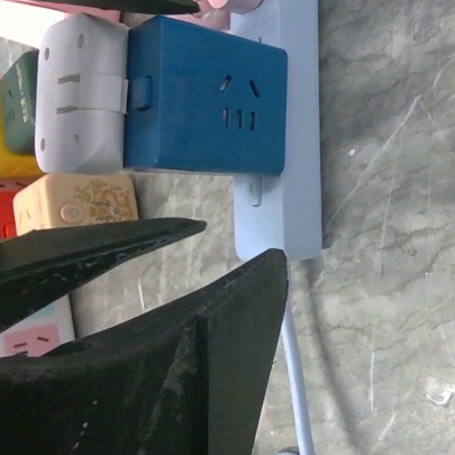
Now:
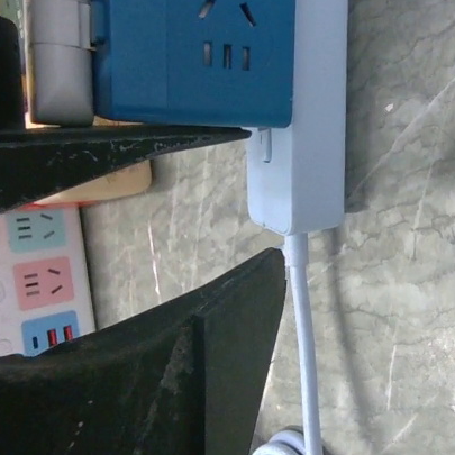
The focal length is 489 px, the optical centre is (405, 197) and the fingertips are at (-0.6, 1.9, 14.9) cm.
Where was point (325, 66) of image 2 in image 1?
[298, 122]
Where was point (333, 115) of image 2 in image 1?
[311, 160]
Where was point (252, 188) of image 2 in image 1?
[241, 232]
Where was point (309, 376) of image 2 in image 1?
[300, 393]
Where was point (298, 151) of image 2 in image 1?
[287, 190]
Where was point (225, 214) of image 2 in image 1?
[213, 261]
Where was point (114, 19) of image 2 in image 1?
[161, 91]
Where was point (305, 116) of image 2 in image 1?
[291, 162]
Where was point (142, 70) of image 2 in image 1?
[178, 129]
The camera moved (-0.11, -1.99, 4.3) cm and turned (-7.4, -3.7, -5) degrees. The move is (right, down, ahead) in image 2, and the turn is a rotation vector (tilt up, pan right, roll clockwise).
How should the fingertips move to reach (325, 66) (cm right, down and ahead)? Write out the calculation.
Match in image 1: (298, 122)
Lens distortion: small
Without the rotation = (298, 122) rotated by (7.4, 3.7, 5) degrees = (338, 49)
Parallax in y = 49 - 66 = -17 px
Pixels from centre = 49 - 197 = -148 px
Depth = (focal length × move down - pixels from centre × move ahead) / parallax = (489 × (-1.99) - (-148) × 4.3) / (-17) = (-973.11 - (-636.4)) / (-17) = -336.71 / (-17) = 19.8 cm
Right of the camera = (x - centre x) × depth / focal length = (325 - 405) × 19.8 / 489 = -3.2 cm
Down from the camera = (y - centre y) × depth / focal length = (66 - 197) × 19.8 / 489 = -5.3 cm
From the fingertips = (right, down, depth) - fingertips = (-3.2, -5.3, 19.8) - (-0.6, 1.9, 14.9) = (-2.6, -7.2, 4.9) cm
If I closed now, would that point be between the fingertips? no
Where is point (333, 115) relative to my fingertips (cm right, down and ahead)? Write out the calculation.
Match in image 1: (311, 160)
Lens distortion: small
Without the rotation = (311, 160) rotated by (7.4, 3.7, 5) degrees = (348, 89)
Parallax in y = 89 - 115 = -26 px
Pixels from centre = 89 - 197 = -108 px
Depth = (focal length × move down - pixels from centre × move ahead) / parallax = (489 × (-1.99) - (-108) × 4.3) / (-26) = (-973.11 - (-464.4)) / (-26) = -508.71 / (-26) = 19.6 cm
Right of the camera = (x - centre x) × depth / focal length = (333 - 405) × 19.6 / 489 = -2.9 cm
Down from the camera = (y - centre y) × depth / focal length = (115 - 197) × 19.6 / 489 = -3.3 cm
From the fingertips = (right, down, depth) - fingertips = (-2.9, -3.3, 19.6) - (-0.6, 1.9, 14.9) = (-2.3, -5.2, 4.7) cm
If I closed now, would that point be between the fingertips? no
